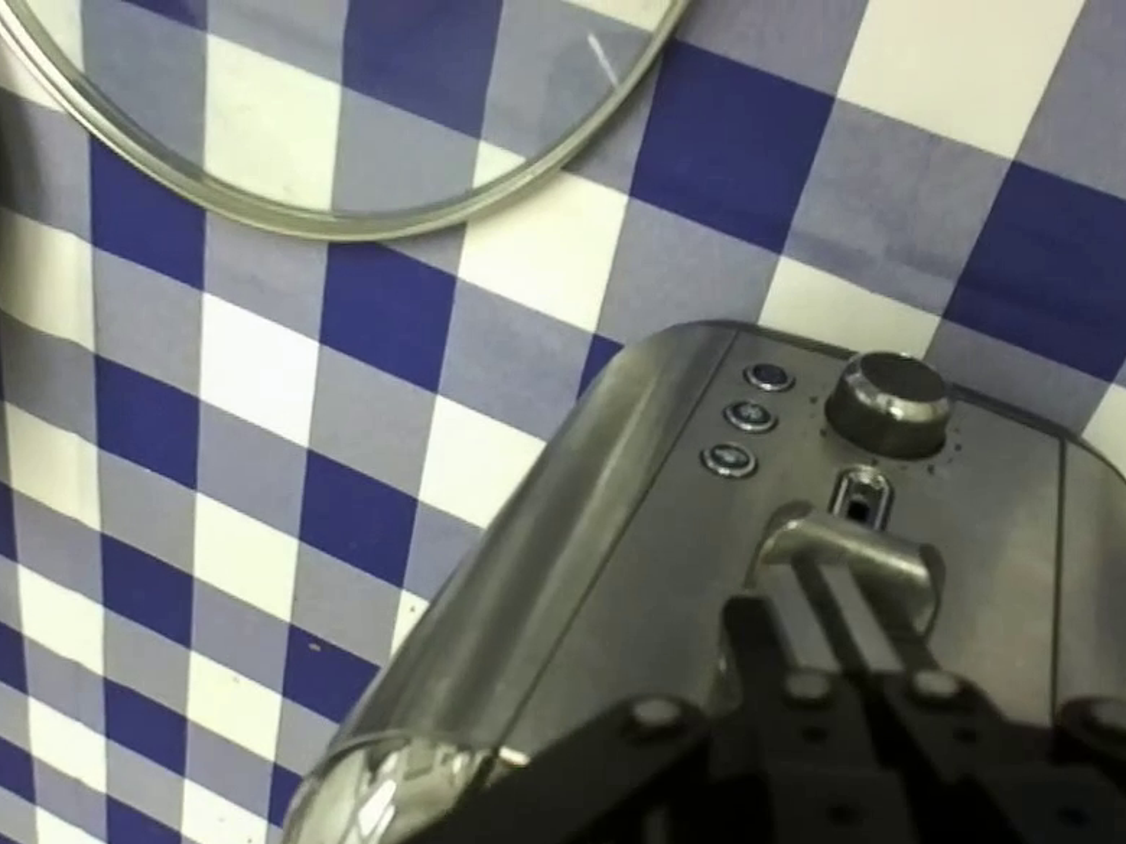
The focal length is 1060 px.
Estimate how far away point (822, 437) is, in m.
0.234
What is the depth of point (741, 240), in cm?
28.0
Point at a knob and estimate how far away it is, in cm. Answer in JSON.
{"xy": [885, 406], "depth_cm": 22.8}
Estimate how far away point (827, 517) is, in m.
0.197
